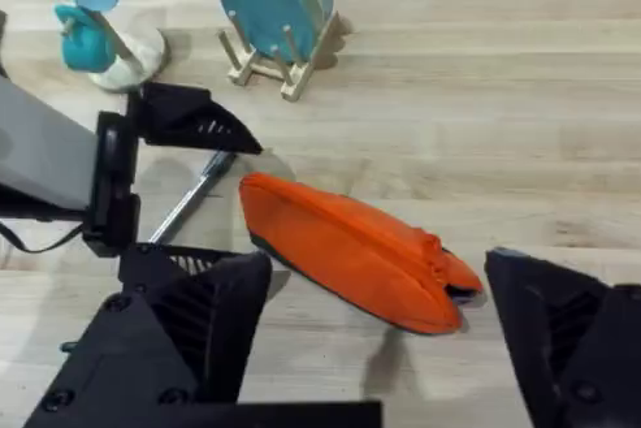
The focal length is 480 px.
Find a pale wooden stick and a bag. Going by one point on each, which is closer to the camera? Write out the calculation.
Pale wooden stick: at (222, 34), depth ≈ 49.3 cm
Bag: at (373, 259), depth ≈ 37.8 cm
Comparison: 37.8 < 49.3
Closer: bag
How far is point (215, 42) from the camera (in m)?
0.58
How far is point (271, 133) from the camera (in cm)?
52.7
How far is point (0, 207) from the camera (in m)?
0.32
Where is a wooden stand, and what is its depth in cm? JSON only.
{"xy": [248, 63], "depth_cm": 54.5}
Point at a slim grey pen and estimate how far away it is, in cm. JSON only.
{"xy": [220, 163], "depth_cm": 51.0}
